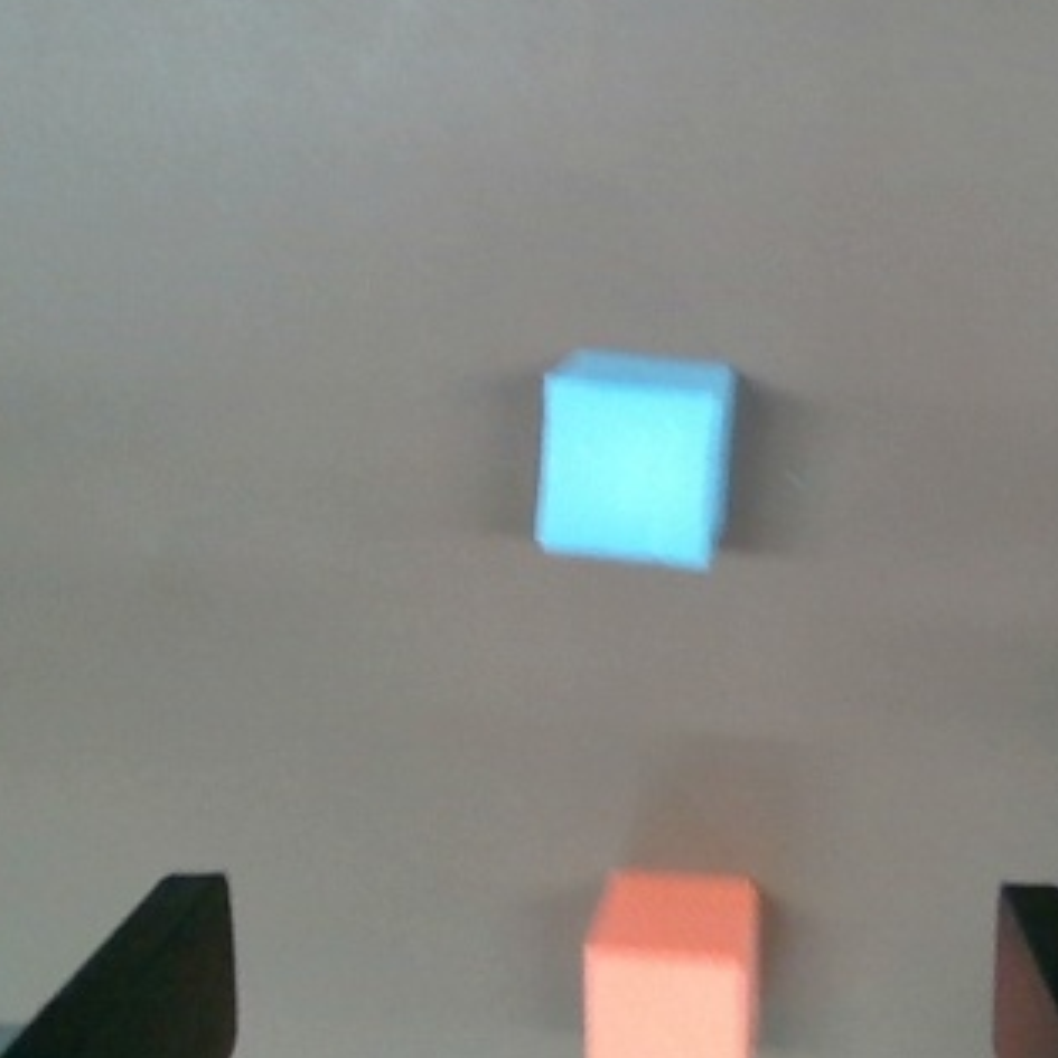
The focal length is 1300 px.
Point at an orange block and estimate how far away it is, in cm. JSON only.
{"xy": [673, 945], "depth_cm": 49.9}
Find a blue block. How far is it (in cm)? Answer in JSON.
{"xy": [633, 424], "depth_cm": 44.2}
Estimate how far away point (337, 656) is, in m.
0.535
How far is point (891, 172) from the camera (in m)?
0.472
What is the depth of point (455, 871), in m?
0.552
